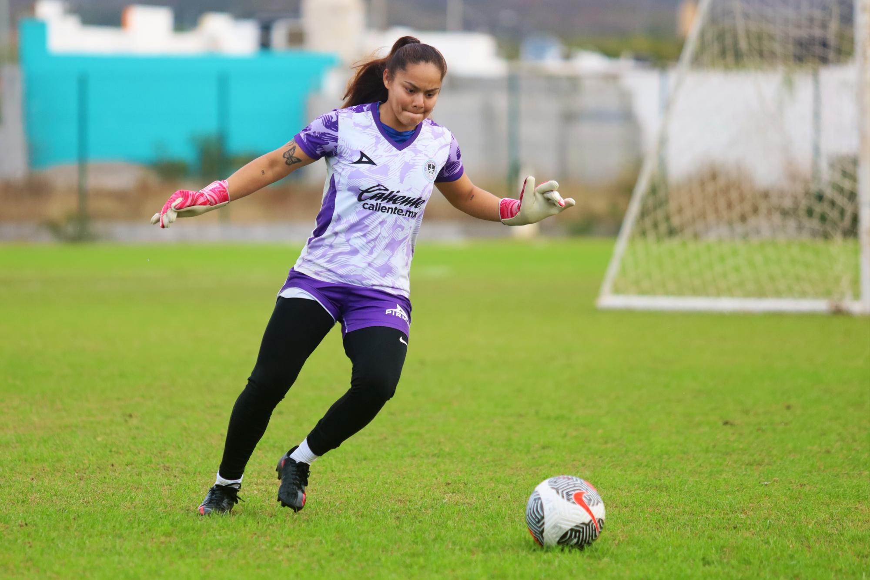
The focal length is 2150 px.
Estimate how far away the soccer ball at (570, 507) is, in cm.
815.6
